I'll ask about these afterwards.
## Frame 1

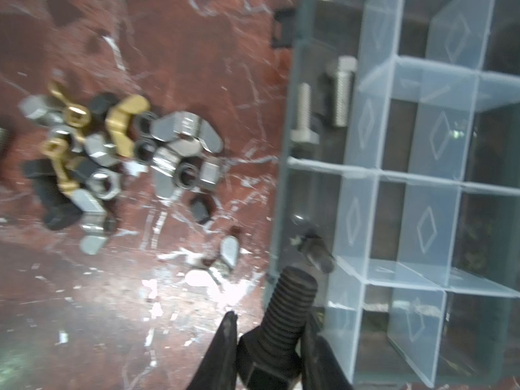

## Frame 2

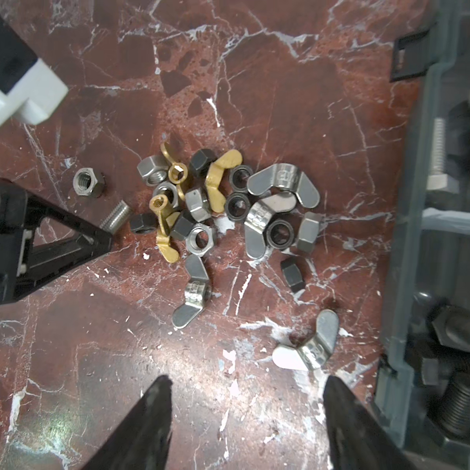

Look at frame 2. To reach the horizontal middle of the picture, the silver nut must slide right.
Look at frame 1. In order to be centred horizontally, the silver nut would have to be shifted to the right.
